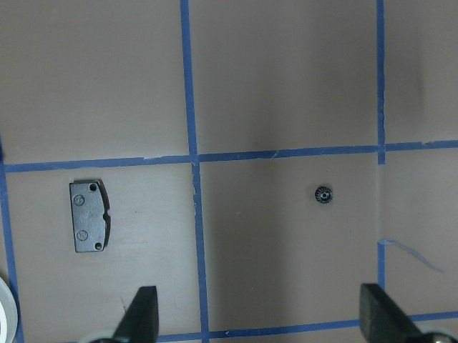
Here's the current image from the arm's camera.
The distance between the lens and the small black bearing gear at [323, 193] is 43.2 cm.
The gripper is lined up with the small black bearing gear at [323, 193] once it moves 10.6 cm to the right and 0.0 cm up.
